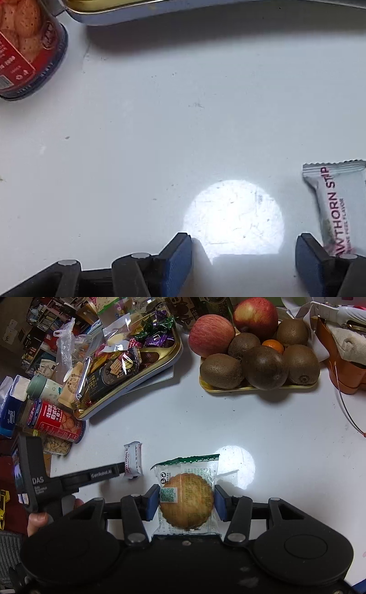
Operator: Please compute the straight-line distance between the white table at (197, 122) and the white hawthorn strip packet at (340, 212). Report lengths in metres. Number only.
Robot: 0.095
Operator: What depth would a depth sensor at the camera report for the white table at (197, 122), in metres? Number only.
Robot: 0.195
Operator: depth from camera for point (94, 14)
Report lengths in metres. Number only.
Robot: 0.186
